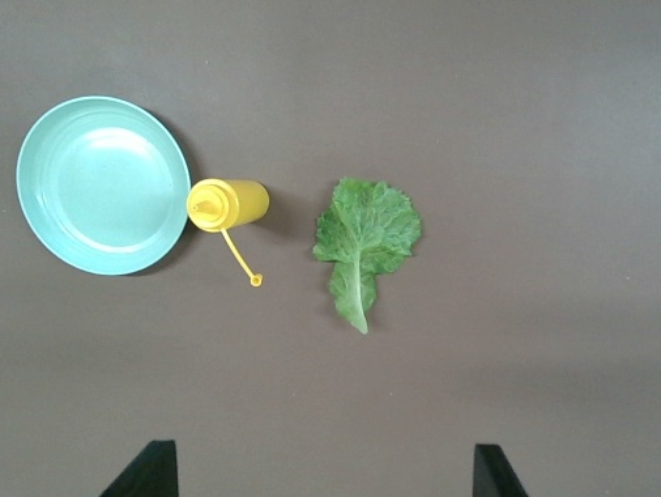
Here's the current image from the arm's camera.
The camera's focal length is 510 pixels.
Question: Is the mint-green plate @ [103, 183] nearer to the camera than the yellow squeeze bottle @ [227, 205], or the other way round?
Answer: yellow squeeze bottle

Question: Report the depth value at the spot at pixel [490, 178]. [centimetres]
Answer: 57.1

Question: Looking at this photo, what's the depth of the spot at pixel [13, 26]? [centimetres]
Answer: 59.6

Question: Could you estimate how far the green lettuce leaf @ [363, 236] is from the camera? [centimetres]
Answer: 57.4

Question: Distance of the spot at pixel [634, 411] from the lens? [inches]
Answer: 23.3

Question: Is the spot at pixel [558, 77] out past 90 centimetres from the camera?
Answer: No.

